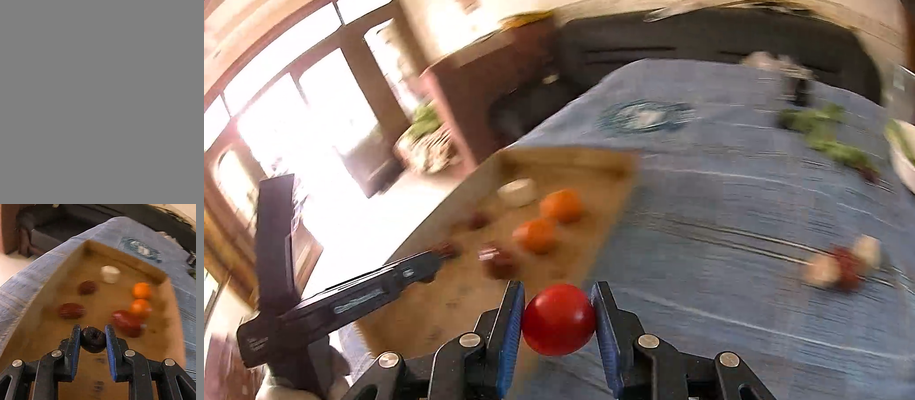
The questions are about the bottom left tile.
need width of the red pepper-like fruit at [126, 322]
Use cm. Roughly is fine.
To fit around the red pepper-like fruit at [126, 322], the fingers should spread 3 cm.
Okay, the brown cabinet at [7, 215] versus the shallow cardboard box at [60, 270]: which one's closer to the camera?
Comparing how far the brown cabinet at [7, 215] and the shallow cardboard box at [60, 270] are from the camera, the nearer is the shallow cardboard box.
width of the white cup at [110, 274] in cm? Roughly is fine.
The physical width of the white cup at [110, 274] comes out to 3 cm.
